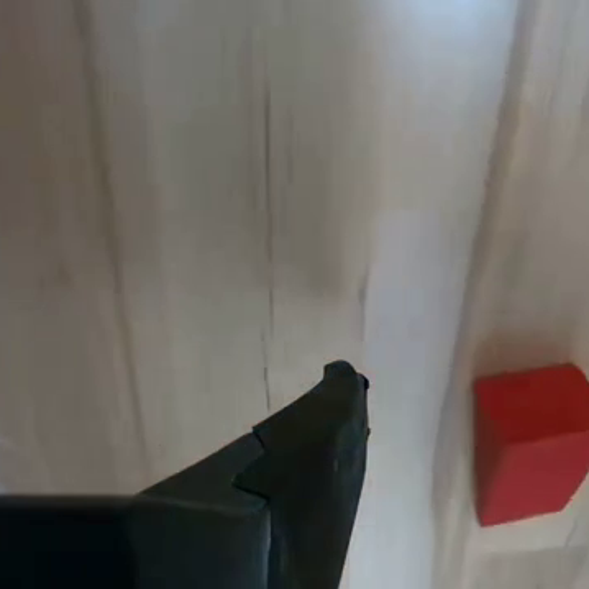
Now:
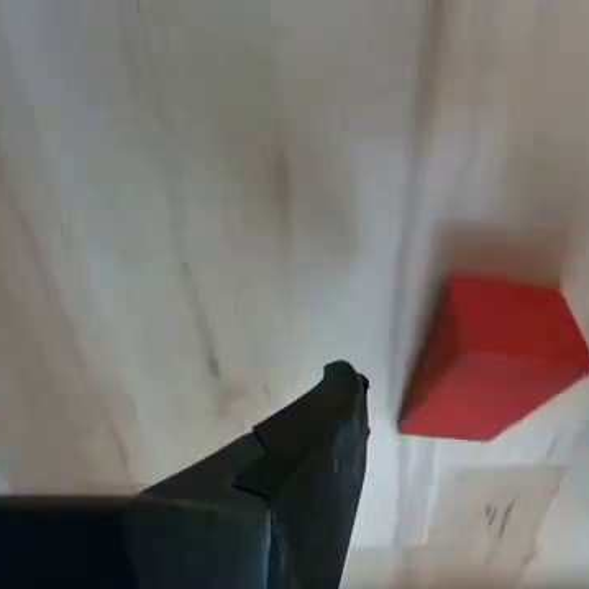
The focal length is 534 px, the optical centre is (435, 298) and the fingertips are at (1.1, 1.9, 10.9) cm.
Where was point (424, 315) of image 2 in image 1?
[469, 410]
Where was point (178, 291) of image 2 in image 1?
[258, 397]
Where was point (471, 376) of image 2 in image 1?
[515, 467]
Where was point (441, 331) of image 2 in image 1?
[487, 426]
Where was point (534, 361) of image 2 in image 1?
[563, 438]
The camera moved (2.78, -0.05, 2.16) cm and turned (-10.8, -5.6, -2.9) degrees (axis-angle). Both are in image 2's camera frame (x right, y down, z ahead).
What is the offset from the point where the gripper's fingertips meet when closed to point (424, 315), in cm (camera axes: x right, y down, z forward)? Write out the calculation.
Match in image 1: (469, 410)
Lens distortion: small
Without the rotation = (469, 410) rotated by (10.8, 5.6, 2.9) degrees = (518, 311)
Parallax in x = 518 - 424 = 94 px
Pixels from centre = 518 - 435 = 83 px
Depth = (focal length * move right - pixels from centre * move ahead) / parallax = (534 * 2.78 - 83 * 2.16) / 94 = (1484.52 - 179.28) / 94 = 1305.24 / 94 = 13.9 cm
Right of the camera = (x - centre x) * depth / focal length = (424 - 435) * 13.9 / 534 = -0.3 cm
Down from the camera = (y - centre y) * depth / focal length = (315 - 298) * 13.9 / 534 = 0.4 cm
From the fingertips = (right, down, depth) - fingertips = (-0.3, 0.4, 13.9) - (1.1, 1.9, 10.9) = (-1.4, -1.5, 3.0) cm
Between the fingers? no
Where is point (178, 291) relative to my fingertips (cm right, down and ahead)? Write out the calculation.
Match in image 1: (258, 397)
Lens distortion: small
Without the rotation = (258, 397) rotated by (10.8, 5.6, 2.9) degrees = (315, 287)
Parallax in x = 315 - 178 = 137 px
Pixels from centre = 315 - 435 = -120 px
Depth = (focal length * move right - pixels from centre * move ahead) / parallax = (534 * 2.78 - (-120) * 2.16) / 137 = (1484.52 - (-259.2)) / 137 = 1743.72 / 137 = 12.7 cm
Right of the camera = (x - centre x) * depth / focal length = (178 - 435) * 12.7 / 534 = -6.1 cm
Down from the camera = (y - centre y) * depth / focal length = (291 - 298) * 12.7 / 534 = -0.2 cm
From the fingertips = (right, down, depth) - fingertips = (-6.1, -0.2, 12.7) - (1.1, 1.9, 10.9) = (-7.2, -2.1, 1.8) cm
Between the fingers? no
